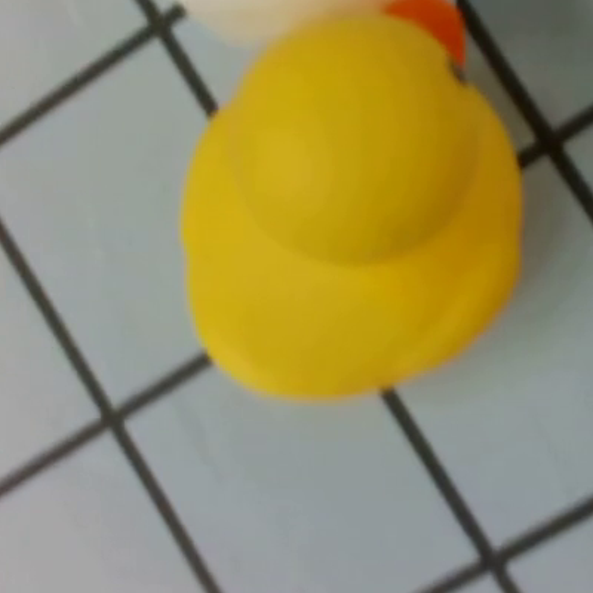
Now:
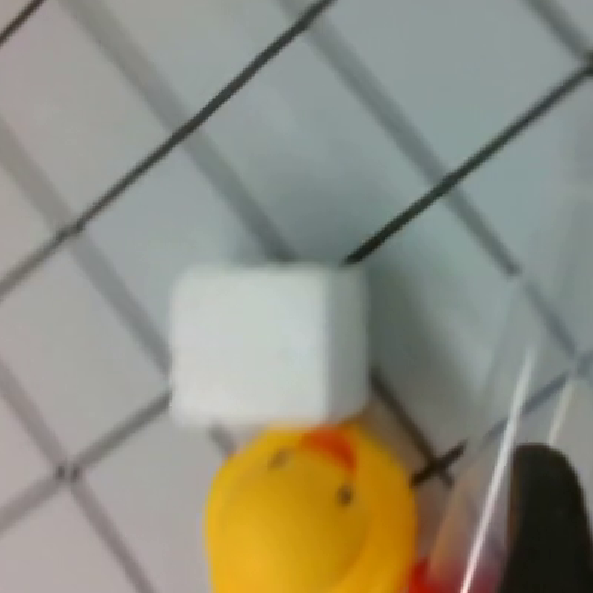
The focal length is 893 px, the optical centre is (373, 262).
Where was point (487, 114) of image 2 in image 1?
out of view
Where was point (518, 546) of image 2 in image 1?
on the gripper
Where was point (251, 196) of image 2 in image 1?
out of view
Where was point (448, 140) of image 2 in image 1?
out of view
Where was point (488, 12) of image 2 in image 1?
out of view
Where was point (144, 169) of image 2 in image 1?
out of view
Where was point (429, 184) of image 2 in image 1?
out of view
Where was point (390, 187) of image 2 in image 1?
out of view
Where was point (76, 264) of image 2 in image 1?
out of view
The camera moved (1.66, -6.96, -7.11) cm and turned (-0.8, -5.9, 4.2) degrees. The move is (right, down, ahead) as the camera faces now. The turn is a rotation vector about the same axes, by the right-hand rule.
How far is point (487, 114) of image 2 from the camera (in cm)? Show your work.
In image 1: out of view, so can't triangulate
Estimated depth ~ 21.4 cm
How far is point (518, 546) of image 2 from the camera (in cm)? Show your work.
In image 1: it moves with the camera, so can't triangulate
Estimated depth ~ 8.7 cm
